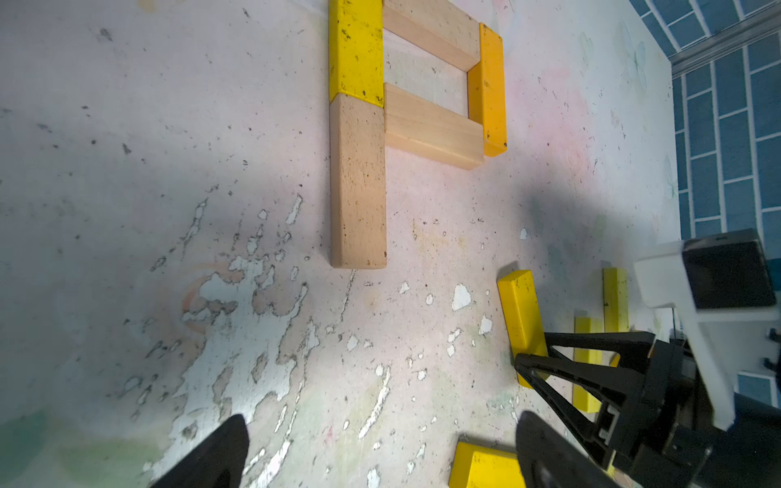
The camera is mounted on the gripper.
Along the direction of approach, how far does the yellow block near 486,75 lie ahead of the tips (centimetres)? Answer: 19.1 cm
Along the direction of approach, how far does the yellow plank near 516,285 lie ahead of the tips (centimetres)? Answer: 12.6 cm
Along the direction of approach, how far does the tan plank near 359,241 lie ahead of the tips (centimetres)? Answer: 7.5 cm
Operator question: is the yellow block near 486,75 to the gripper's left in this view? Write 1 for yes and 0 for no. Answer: 0
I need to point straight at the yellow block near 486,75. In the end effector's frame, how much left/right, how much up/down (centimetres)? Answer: right: 8.2 cm, then up: 11.3 cm
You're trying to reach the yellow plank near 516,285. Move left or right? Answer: right
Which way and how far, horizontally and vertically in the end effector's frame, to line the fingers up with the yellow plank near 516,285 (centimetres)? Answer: right: 10.9 cm, then down: 2.8 cm
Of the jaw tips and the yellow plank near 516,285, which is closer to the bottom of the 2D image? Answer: the jaw tips
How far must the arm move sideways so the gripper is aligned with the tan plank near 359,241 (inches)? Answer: left: 0.5 in
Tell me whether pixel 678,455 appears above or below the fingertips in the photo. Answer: below
